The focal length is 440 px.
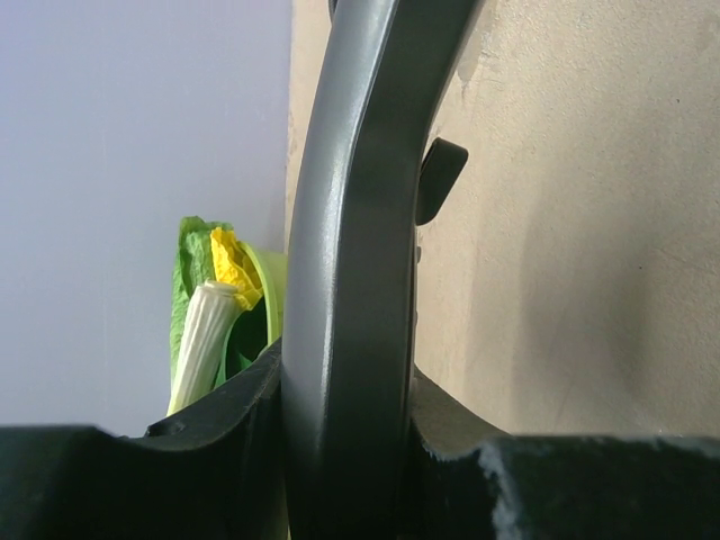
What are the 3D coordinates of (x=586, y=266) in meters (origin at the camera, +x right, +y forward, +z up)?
(0.085, 0.169, 0.003)

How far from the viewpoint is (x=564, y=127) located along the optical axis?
0.591ft

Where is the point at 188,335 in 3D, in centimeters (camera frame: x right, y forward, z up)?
(-16.2, 39.6, -5.6)

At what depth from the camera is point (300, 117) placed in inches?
22.26

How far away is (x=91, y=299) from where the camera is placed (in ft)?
1.792

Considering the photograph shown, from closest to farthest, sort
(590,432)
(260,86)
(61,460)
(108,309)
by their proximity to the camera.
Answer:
(61,460) < (590,432) < (108,309) < (260,86)

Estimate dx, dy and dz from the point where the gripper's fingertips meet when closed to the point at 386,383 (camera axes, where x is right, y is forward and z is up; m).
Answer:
(0.011, -0.075, 0.006)

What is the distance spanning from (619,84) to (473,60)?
98mm

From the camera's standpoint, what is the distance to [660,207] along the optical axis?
0.470ft

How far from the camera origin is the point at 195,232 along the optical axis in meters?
0.491

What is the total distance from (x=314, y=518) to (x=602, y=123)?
0.539 feet

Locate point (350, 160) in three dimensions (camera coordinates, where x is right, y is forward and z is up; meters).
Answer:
(-0.003, 0.073, 0.019)

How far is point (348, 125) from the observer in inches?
2.87

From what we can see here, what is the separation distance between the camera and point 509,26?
210mm

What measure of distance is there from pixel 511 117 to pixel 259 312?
267 mm

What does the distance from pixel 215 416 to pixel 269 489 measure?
0.016 m

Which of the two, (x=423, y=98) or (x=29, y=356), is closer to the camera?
(x=423, y=98)

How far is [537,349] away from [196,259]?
39.8 centimetres

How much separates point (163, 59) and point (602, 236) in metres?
0.590

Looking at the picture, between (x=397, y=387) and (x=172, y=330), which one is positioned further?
(x=172, y=330)

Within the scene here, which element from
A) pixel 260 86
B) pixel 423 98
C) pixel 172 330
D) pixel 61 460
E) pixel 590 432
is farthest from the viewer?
pixel 260 86

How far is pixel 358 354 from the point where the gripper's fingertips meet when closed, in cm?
7.7

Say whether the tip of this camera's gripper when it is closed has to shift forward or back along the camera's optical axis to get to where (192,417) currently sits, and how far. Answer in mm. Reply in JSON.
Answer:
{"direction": "back", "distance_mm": 68}

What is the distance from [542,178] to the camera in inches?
7.51

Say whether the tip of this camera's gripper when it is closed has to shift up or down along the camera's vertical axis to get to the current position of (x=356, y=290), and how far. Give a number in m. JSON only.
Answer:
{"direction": "up", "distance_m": 0.022}

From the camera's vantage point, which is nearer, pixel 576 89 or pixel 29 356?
pixel 576 89

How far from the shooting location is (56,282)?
20.82 inches
